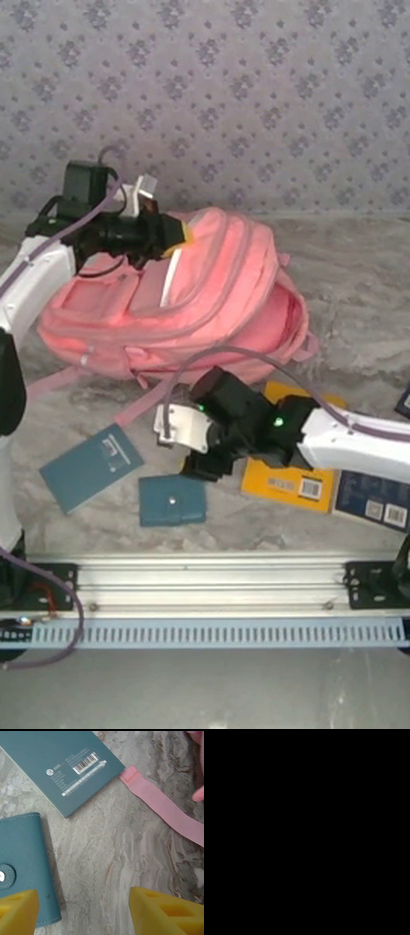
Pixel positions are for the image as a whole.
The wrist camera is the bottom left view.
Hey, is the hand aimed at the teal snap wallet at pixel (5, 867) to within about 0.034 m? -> No
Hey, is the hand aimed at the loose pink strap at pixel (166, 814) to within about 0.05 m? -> No
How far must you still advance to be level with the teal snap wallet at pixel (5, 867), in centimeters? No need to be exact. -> About 5 cm
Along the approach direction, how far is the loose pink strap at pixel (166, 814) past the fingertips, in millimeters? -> About 116 mm
